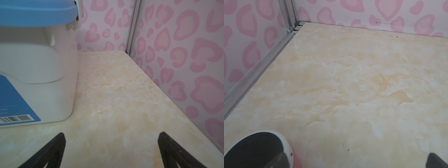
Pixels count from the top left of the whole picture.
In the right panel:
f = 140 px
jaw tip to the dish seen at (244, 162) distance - 10 cm
